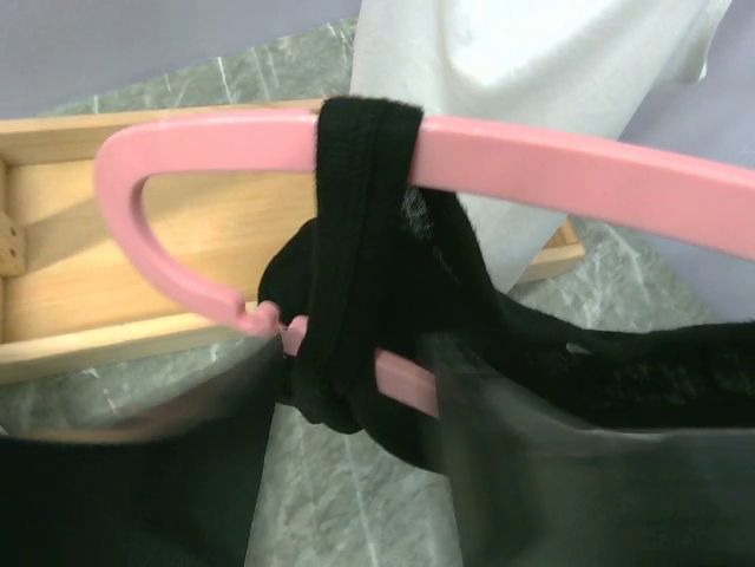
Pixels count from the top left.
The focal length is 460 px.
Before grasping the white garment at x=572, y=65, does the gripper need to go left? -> Nope
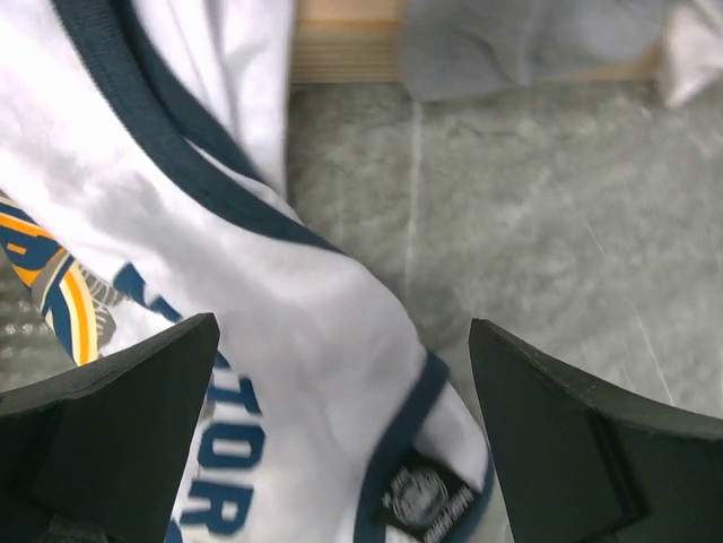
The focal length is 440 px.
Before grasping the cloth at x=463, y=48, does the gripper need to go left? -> Nope
